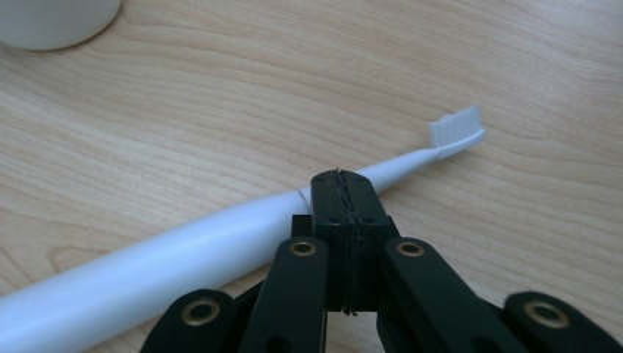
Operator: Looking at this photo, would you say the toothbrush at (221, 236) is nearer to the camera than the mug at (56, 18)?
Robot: Yes
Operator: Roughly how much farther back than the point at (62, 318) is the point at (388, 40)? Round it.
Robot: 9 centimeters
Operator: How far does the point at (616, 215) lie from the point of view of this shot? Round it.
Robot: 13 centimeters
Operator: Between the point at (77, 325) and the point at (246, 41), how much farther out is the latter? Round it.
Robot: 9 centimeters
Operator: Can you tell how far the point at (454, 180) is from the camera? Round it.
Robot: 14 centimeters
